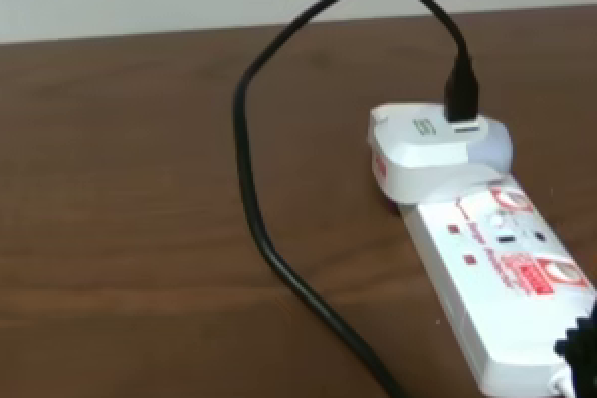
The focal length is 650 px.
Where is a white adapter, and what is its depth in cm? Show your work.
Location: (513, 288)
Edges: (420, 103), (562, 390)
Apparent size = √((562 − 420)² + (390 − 103)²) = 320 px
True size ≈ 15.5 cm
Depth = focal length × true size ÷ apparent size = 650 × 15.5 ÷ 320 = 31.5 cm
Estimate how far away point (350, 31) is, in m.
0.608
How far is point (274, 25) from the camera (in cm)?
62.6
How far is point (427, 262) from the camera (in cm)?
33.4
